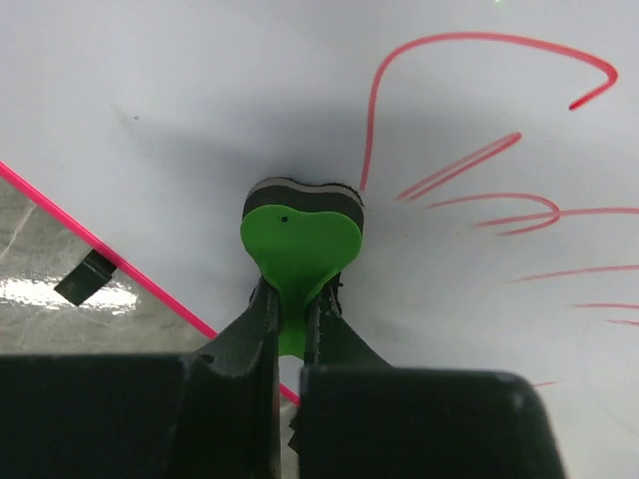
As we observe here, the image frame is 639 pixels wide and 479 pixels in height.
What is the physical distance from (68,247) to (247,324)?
0.437 ft

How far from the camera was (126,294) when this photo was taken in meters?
0.20

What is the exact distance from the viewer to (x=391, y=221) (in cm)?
13.9

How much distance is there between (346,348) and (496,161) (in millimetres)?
83

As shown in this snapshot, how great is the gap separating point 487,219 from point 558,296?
0.05 m

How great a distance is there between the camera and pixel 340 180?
131mm

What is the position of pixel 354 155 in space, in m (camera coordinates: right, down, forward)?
(0.012, -0.028, 0.125)

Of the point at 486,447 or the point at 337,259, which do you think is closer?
the point at 486,447

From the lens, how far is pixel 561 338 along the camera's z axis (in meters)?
0.16

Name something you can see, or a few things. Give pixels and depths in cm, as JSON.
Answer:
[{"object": "green heart-shaped eraser", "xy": [300, 235], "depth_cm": 11.8}]

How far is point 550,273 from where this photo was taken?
15.0cm

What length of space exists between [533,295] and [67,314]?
0.21 metres

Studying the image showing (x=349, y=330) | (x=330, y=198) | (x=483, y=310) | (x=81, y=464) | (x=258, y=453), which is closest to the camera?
(x=81, y=464)

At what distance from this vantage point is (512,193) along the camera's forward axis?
134 millimetres

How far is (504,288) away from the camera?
155mm

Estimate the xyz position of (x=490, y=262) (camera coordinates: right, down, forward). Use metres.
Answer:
(0.067, 0.008, 0.150)

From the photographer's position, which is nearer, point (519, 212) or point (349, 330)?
point (349, 330)

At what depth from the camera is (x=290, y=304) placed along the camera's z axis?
0.378ft
